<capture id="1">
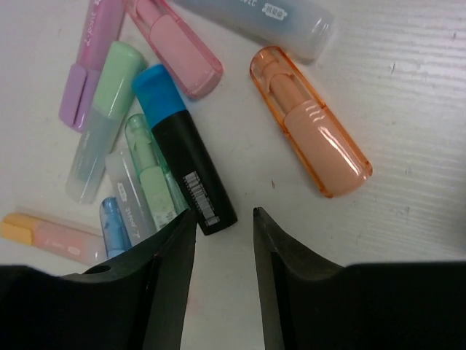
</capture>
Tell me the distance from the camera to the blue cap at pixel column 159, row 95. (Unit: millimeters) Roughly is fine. 168 mm
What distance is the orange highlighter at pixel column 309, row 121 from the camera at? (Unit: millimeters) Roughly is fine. 139 mm
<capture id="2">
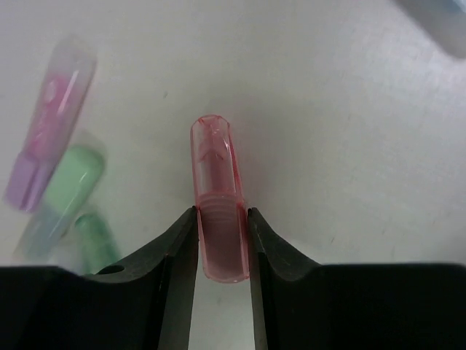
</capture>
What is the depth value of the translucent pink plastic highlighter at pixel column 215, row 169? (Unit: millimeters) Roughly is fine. 145 mm
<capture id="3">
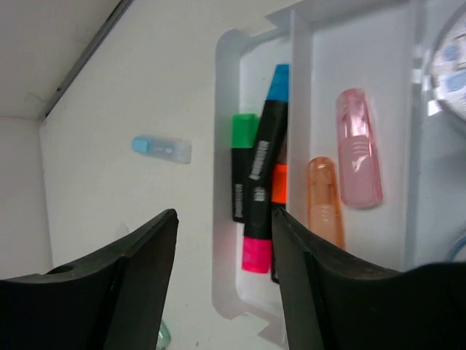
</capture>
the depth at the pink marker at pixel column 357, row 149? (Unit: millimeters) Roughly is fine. 205 mm
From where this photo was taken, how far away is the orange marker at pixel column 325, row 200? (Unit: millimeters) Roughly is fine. 220 mm
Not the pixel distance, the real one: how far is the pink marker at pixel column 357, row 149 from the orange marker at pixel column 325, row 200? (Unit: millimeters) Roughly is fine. 44 mm
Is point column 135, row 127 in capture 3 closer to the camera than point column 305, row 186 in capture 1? No
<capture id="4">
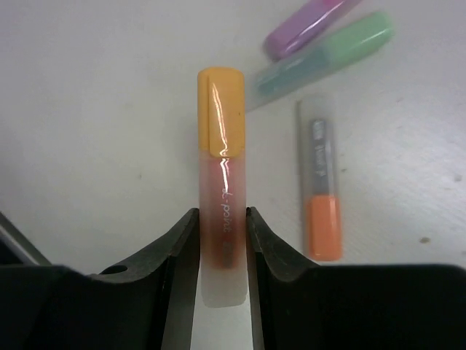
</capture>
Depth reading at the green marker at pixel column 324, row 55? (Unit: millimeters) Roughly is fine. 199 mm
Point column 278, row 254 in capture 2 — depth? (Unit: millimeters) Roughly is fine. 86 mm
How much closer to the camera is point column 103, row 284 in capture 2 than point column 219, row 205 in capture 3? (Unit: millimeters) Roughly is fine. 232 mm
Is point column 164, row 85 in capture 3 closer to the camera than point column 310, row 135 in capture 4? No
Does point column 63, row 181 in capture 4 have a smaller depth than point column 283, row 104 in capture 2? No
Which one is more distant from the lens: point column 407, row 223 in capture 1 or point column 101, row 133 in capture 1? Point column 101, row 133 in capture 1
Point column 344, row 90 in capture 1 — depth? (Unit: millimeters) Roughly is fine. 142 mm
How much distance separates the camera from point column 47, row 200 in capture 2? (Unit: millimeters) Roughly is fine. 181 mm
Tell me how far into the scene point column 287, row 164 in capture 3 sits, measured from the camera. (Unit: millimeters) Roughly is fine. 219 mm
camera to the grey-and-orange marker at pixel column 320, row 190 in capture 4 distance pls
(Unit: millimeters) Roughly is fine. 200 mm
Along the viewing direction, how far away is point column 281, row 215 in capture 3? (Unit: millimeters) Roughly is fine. 129 mm
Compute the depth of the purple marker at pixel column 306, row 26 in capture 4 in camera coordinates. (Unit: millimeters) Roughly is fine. 203 mm
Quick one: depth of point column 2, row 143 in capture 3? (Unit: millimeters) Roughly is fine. 701 mm
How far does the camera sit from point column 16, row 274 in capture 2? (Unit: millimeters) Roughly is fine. 33 mm
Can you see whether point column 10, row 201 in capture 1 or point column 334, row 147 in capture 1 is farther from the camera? Point column 10, row 201 in capture 1
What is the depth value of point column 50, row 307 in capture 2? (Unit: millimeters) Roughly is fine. 33 mm
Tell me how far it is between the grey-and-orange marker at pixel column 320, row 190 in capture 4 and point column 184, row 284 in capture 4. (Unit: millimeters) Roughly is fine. 134 mm
